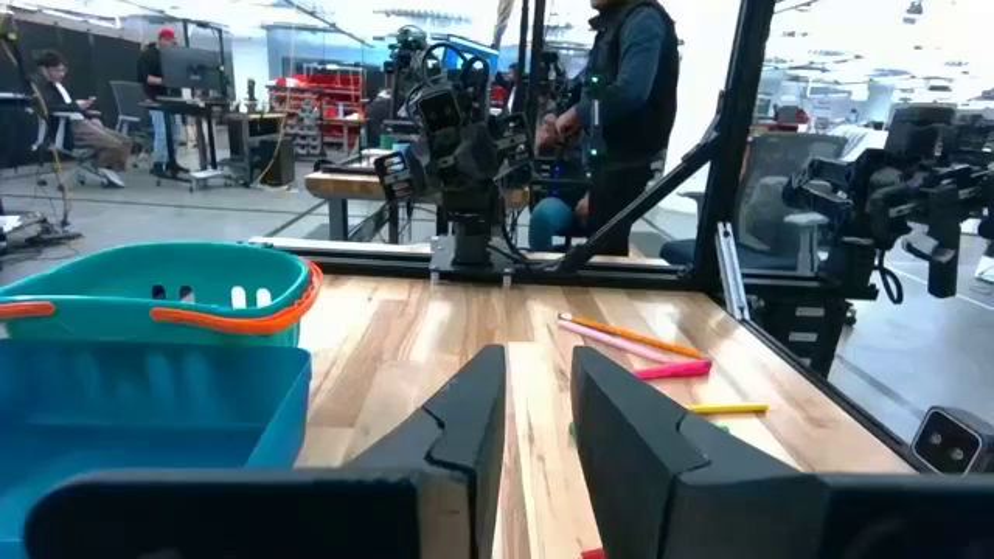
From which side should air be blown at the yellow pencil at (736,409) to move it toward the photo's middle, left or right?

Right

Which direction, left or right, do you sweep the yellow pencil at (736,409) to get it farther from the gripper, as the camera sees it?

Right

